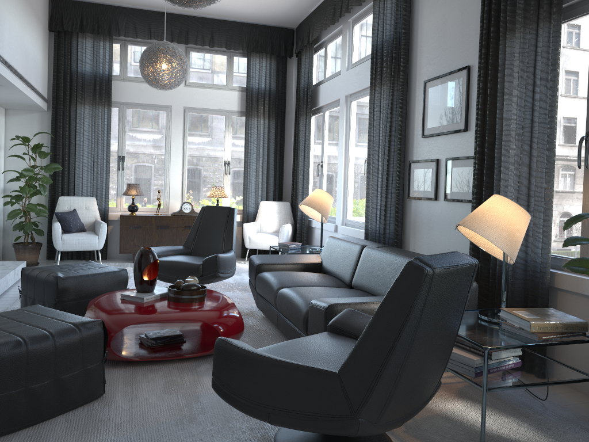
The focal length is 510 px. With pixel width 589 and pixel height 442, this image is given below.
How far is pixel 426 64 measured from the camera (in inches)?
164

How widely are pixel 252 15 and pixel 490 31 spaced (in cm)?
423

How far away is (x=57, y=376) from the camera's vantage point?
2.19 m

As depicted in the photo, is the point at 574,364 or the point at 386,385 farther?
the point at 574,364

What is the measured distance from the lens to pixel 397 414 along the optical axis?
1.74 meters

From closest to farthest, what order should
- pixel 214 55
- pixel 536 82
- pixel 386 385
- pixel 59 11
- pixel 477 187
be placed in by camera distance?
pixel 386 385
pixel 536 82
pixel 477 187
pixel 59 11
pixel 214 55

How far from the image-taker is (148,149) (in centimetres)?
691

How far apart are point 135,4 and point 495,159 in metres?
5.22

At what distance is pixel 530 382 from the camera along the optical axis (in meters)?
2.14

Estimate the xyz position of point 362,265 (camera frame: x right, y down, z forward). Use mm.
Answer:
(475, 457, 3583)

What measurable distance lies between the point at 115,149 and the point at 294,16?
2.98 meters

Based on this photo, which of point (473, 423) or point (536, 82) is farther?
point (536, 82)

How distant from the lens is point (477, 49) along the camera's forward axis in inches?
140

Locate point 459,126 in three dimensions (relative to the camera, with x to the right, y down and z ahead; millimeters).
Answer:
(1198, -535, 3705)

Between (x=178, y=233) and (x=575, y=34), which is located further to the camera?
(x=178, y=233)

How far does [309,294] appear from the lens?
10.3 feet

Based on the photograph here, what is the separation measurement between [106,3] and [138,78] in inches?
39.2

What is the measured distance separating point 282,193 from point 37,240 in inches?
129

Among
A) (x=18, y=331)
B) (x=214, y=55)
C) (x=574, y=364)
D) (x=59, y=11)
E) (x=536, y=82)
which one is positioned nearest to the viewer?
(x=18, y=331)

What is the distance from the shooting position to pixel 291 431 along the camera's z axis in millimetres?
2054

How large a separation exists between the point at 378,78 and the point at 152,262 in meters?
2.70

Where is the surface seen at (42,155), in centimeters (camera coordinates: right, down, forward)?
(-290, -52, 587)

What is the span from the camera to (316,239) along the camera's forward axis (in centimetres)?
660
